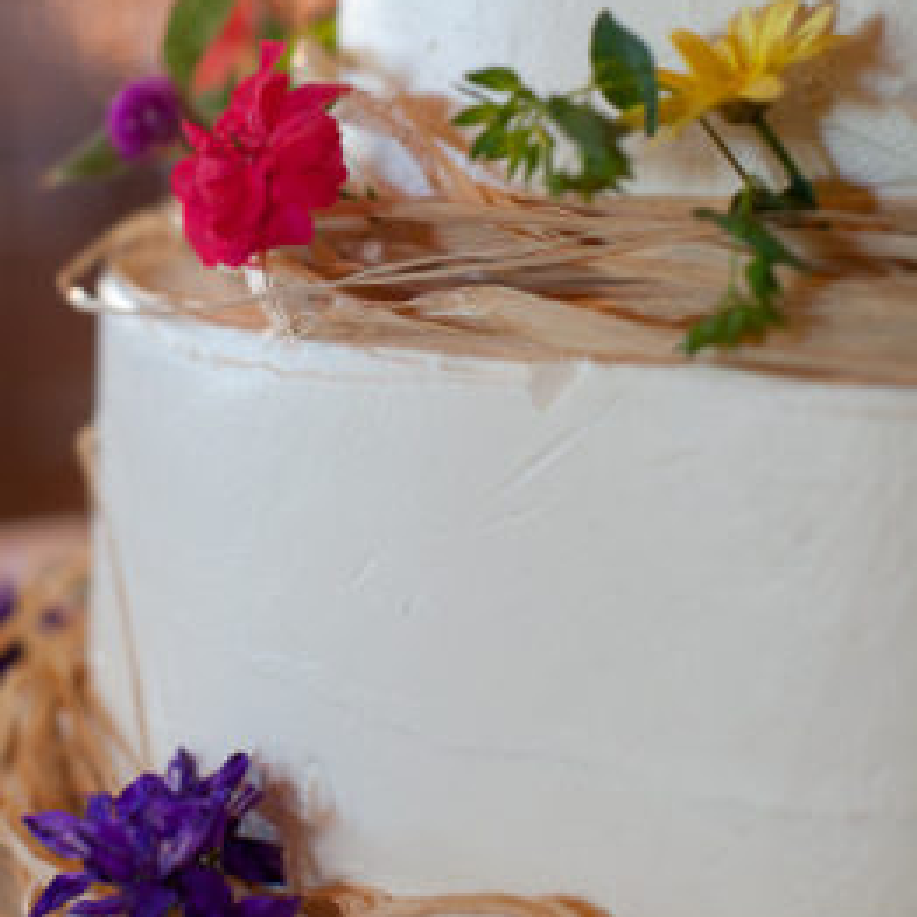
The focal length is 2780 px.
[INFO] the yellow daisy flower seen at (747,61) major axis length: 3.9 cm
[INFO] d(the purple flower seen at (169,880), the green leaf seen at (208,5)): 22.4 cm
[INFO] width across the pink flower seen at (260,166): 4.1 cm
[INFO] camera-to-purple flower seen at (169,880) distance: 55.0 cm
